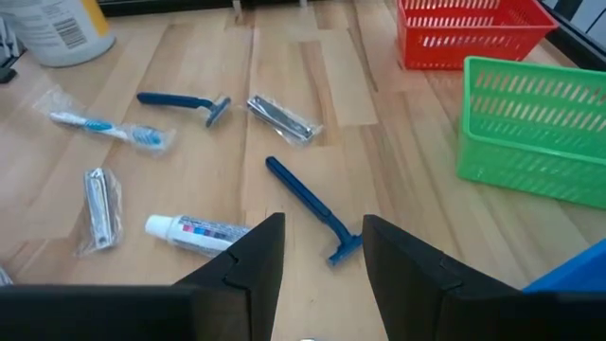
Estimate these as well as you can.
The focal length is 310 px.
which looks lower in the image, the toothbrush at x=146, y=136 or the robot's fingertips the robot's fingertips
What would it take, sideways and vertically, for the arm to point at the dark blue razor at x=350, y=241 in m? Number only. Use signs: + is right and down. 0.025, 0.068
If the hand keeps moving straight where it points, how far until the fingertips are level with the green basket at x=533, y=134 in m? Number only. 0.192
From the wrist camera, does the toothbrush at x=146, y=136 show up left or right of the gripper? left
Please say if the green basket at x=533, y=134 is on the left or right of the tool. right
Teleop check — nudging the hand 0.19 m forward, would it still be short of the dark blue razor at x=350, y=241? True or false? false
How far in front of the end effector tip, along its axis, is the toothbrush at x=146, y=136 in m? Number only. 0.187
